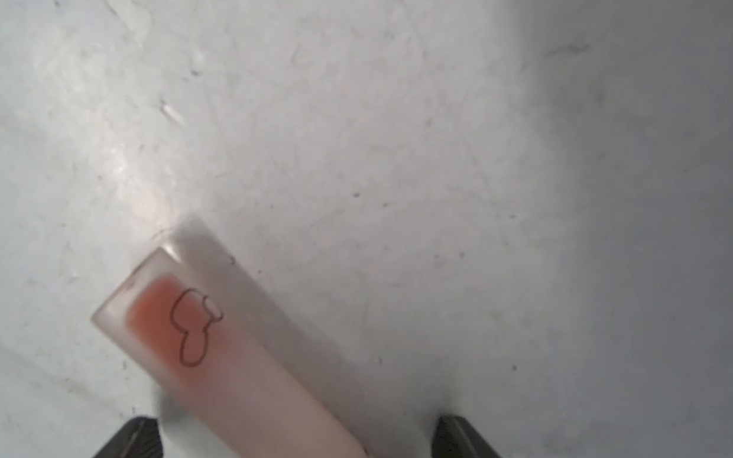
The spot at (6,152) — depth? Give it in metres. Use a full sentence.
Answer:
The distance between the camera and the spot at (6,152) comes out to 0.068 metres.
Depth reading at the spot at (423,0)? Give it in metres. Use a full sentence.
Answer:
Relative to the camera, the spot at (423,0) sits at a depth of 0.068 metres.
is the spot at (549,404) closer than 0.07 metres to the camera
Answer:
no
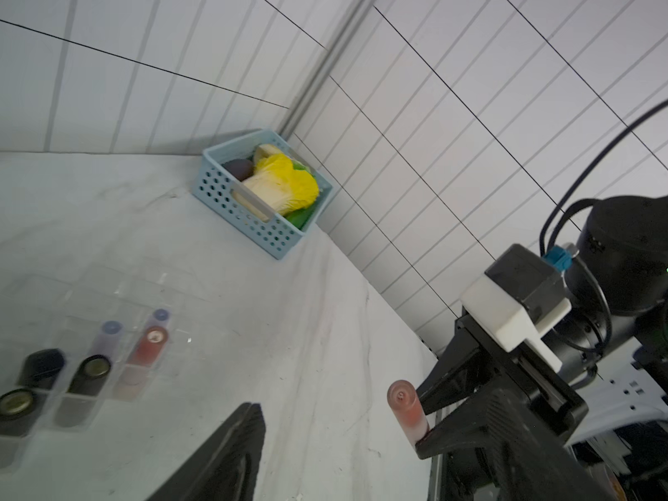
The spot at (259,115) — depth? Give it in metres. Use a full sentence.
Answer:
The distance between the camera and the spot at (259,115) comes out to 0.673 metres.
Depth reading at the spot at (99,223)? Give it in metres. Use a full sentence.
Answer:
Relative to the camera, the spot at (99,223) sits at a depth of 0.379 metres.
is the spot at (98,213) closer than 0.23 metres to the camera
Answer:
no
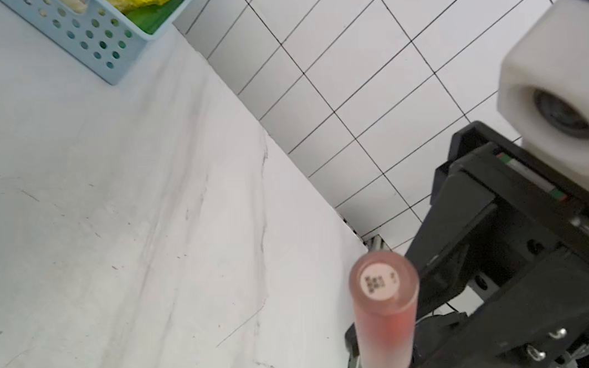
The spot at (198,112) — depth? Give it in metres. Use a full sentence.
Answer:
The distance between the camera and the spot at (198,112) comes out to 0.529 metres.
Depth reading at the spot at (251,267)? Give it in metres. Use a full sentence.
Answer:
Relative to the camera, the spot at (251,267) sits at a depth of 0.444 metres.
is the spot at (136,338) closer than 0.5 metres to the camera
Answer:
yes
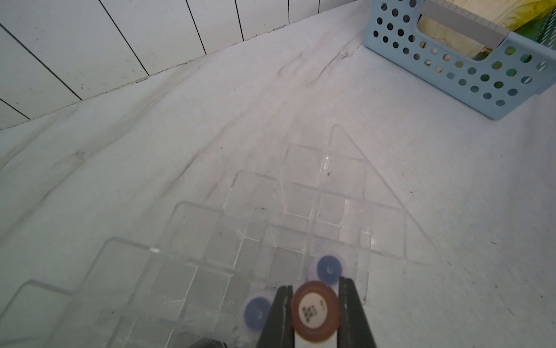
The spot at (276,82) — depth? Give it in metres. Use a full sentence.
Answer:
The distance between the camera and the spot at (276,82) comes out to 0.260 metres.
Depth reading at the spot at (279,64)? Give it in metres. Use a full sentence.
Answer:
Relative to the camera, the spot at (279,64) sits at a depth of 0.273 metres.
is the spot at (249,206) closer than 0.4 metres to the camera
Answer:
yes
